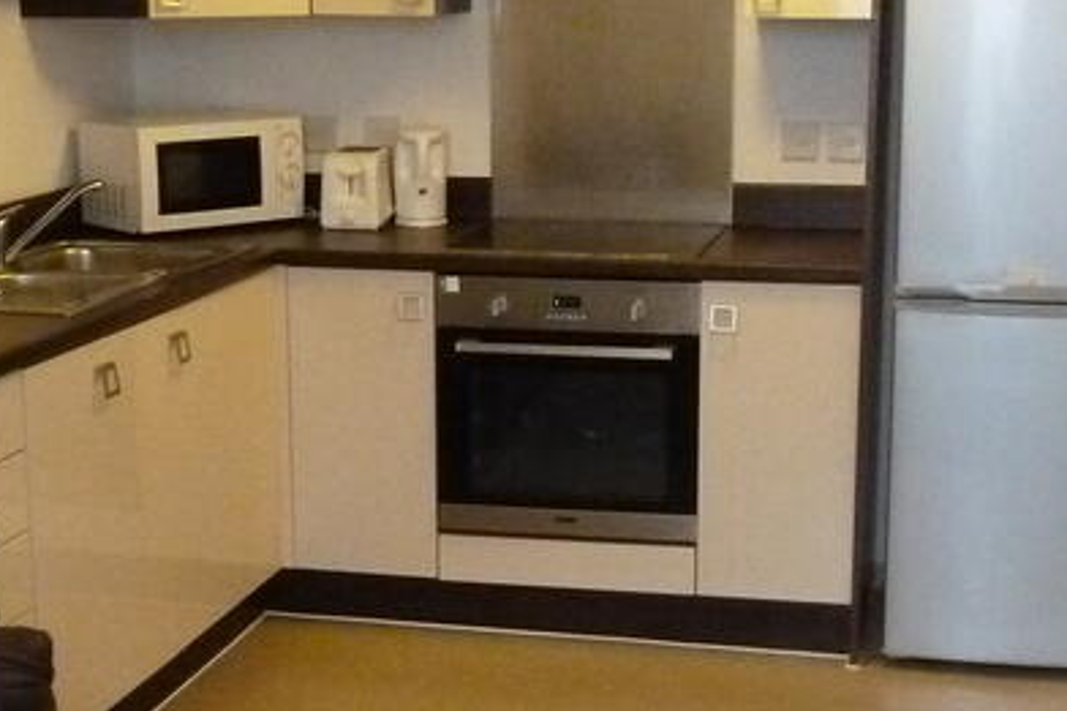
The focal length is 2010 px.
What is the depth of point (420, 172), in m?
4.932
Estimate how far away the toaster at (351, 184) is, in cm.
497.9
